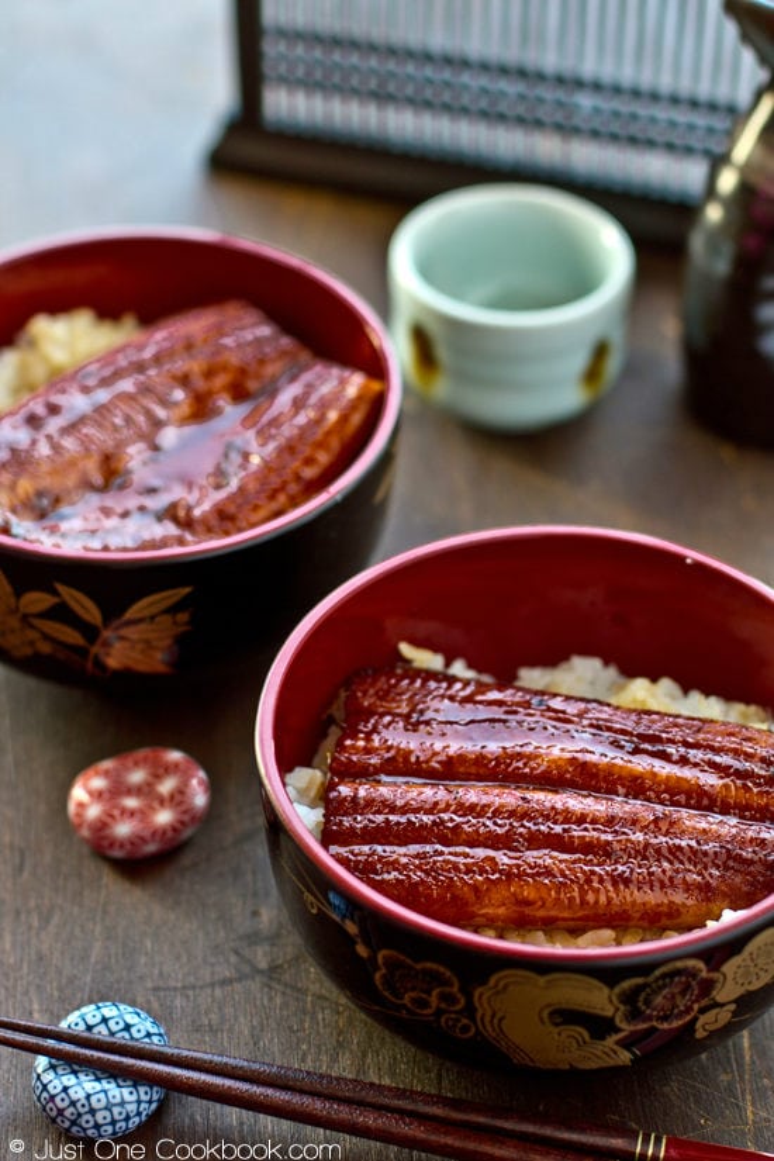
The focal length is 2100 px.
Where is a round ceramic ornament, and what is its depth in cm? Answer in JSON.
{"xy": [140, 802], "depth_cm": 51.3}
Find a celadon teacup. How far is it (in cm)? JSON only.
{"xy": [511, 303], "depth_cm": 66.2}
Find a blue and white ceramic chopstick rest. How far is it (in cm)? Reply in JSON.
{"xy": [94, 1087], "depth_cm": 45.5}
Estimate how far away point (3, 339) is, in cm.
59.3
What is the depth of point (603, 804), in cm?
46.6
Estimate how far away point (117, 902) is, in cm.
50.6
